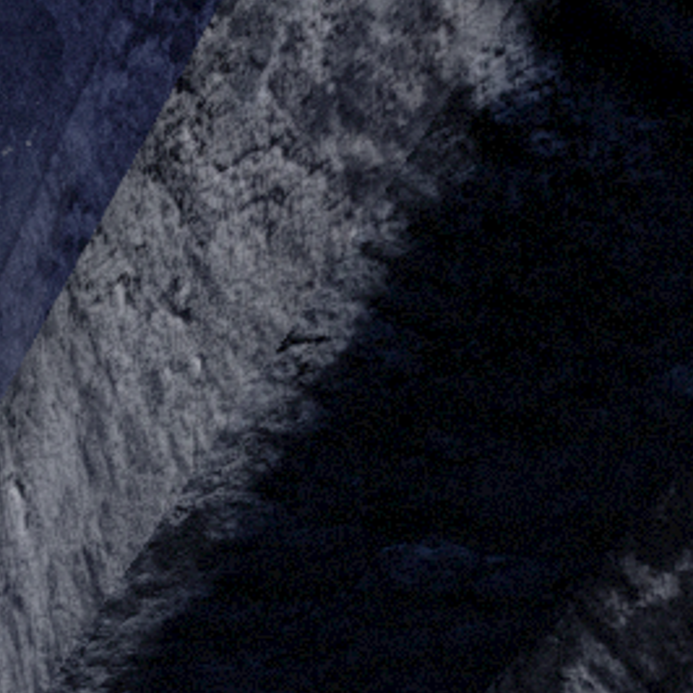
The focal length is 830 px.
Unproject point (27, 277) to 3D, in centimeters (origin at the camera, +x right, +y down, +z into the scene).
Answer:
(-173, -35, 512)

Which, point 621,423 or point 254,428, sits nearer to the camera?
point 254,428

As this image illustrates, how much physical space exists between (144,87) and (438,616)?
3.49 meters

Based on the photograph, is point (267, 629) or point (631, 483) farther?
point (631, 483)

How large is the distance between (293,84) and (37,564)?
83 centimetres

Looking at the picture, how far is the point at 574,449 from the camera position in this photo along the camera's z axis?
1417mm

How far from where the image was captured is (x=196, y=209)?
129 centimetres

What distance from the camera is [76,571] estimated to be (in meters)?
1.27

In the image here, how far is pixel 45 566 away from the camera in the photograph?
1.35 m

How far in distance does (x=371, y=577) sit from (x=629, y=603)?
2.00 ft

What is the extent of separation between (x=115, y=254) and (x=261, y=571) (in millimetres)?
574

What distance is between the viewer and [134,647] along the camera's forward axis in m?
1.27

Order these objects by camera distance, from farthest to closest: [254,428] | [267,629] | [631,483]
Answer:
[631,483] → [267,629] → [254,428]

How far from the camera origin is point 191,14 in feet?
13.6

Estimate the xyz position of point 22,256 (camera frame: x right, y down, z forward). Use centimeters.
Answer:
(-181, -48, 527)

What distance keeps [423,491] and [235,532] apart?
30 cm

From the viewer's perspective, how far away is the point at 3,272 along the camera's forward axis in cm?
547

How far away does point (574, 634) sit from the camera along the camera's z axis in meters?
1.72

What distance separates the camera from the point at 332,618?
1.43 m

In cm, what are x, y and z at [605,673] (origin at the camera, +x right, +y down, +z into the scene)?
(55, 69, 164)

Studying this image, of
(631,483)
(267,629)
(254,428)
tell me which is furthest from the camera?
(631,483)

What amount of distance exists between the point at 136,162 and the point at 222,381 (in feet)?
1.81
